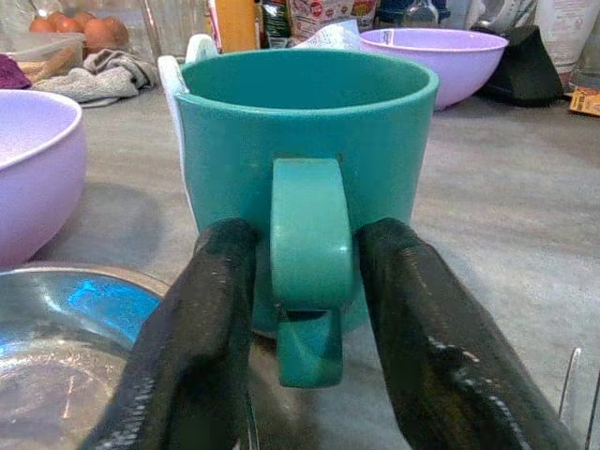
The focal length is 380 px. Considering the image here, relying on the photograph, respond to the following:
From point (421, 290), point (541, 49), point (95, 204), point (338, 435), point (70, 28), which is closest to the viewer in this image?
point (421, 290)

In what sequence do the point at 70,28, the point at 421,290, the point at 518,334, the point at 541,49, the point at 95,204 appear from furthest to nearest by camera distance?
the point at 70,28
the point at 541,49
the point at 95,204
the point at 518,334
the point at 421,290

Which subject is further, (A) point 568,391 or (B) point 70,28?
(B) point 70,28

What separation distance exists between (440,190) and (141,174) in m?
0.207

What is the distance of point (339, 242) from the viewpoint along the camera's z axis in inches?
2.88

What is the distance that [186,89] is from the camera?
0.347 feet

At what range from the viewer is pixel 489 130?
1.067 ft

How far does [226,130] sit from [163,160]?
0.727 ft

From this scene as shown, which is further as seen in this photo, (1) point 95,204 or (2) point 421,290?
(1) point 95,204

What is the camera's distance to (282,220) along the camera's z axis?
76mm

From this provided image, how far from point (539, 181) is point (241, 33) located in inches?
13.45

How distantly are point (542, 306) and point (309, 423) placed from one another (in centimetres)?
10.7

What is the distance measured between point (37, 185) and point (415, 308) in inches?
5.99

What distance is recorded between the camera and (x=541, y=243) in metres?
0.191

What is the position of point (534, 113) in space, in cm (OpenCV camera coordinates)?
(22.2, -9.9, 35.6)

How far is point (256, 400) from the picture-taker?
0.400 ft

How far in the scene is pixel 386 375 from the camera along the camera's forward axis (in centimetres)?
7.8

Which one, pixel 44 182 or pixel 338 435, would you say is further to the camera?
pixel 44 182

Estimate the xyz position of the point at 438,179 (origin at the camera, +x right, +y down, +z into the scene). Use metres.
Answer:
(0.092, -0.026, 0.251)

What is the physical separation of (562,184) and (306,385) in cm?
23.3

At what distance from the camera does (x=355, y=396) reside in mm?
122

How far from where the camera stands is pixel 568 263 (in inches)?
6.97

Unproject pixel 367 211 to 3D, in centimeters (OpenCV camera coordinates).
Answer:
(1.9, -0.2, 10.6)
